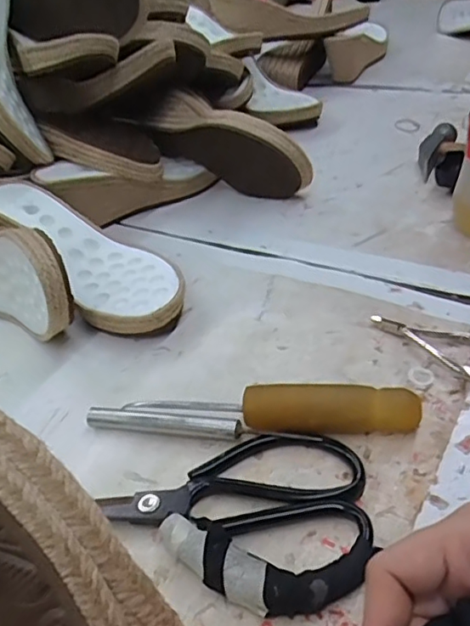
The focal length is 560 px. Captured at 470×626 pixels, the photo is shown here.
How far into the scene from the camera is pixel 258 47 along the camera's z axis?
719mm

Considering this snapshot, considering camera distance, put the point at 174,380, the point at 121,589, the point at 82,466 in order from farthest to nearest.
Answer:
the point at 174,380 → the point at 82,466 → the point at 121,589

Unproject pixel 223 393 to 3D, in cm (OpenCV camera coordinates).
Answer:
(-0.8, 5.4, 37.4)

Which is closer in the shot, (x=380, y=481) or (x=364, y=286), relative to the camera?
(x=380, y=481)

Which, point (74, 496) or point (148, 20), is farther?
point (148, 20)

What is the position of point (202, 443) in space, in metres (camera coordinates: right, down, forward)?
(-0.020, 0.082, 0.349)

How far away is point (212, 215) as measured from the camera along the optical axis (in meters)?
0.59

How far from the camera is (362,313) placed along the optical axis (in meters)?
0.42

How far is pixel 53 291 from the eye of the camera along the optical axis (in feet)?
1.26

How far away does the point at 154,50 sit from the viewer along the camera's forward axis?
22.39 inches

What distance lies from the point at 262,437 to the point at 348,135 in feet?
1.57

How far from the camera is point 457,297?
0.43m

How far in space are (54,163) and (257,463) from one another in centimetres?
39.5

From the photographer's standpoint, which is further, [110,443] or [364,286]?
[364,286]

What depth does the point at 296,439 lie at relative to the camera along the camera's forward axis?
330 millimetres

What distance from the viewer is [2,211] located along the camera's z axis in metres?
0.51

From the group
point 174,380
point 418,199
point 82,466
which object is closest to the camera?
point 82,466

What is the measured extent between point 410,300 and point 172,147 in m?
0.33

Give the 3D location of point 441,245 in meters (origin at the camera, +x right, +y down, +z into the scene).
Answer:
(0.180, -0.059, 0.484)

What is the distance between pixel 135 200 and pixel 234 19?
0.37m

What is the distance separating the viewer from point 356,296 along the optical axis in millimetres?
443

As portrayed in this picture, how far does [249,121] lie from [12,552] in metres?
0.49

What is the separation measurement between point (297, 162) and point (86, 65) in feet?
0.73
